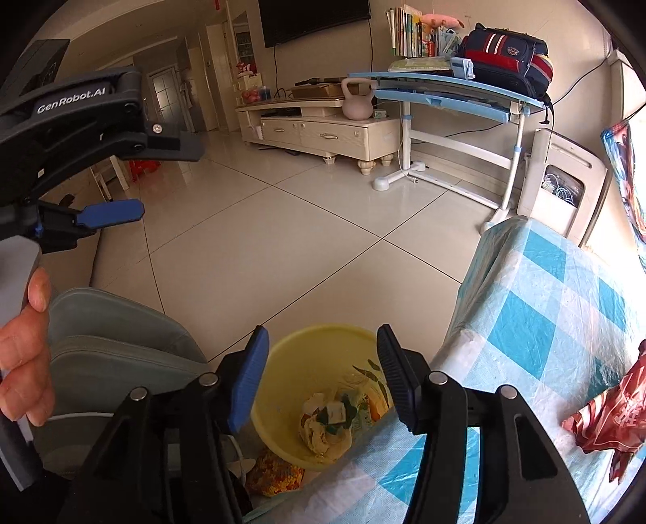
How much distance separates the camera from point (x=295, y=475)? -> Close to 34.6 cm.
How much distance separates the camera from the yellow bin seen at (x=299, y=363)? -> Close to 39.9 cm.
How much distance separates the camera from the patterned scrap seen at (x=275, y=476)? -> Close to 33.4 cm.
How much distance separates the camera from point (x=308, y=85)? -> Close to 131.1 cm.
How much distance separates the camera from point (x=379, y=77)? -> Close to 78.4 cm.
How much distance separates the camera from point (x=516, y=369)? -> Close to 11.7 cm.
